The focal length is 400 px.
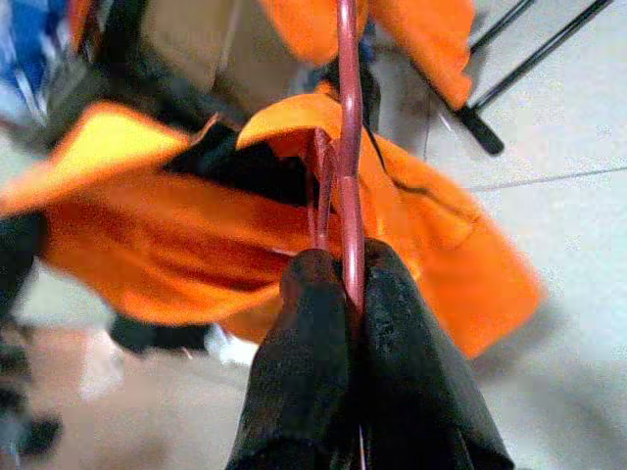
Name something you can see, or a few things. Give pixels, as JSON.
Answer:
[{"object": "thin red hanger", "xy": [347, 117]}]

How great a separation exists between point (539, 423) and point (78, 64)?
112.4 cm

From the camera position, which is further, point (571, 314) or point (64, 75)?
point (64, 75)

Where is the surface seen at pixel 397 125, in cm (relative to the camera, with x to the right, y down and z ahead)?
(22.9, -27.7, 102.6)

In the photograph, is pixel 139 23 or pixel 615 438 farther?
pixel 139 23

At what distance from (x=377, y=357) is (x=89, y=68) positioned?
3.098 ft

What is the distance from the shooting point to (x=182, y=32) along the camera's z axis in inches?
36.14

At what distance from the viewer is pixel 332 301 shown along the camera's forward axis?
0.223 ft

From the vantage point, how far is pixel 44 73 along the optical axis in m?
0.98

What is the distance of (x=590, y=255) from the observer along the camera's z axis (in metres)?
0.66

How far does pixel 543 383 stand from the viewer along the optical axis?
0.69 metres

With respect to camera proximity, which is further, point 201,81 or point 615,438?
point 201,81

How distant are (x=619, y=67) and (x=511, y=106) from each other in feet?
0.58

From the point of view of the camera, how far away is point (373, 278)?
0.244 feet

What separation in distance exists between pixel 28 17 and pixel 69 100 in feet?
0.85

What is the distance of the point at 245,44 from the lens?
97.7 centimetres

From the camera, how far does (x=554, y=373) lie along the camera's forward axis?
2.236ft

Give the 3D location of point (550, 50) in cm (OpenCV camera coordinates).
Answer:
(47.5, -35.8, 77.1)
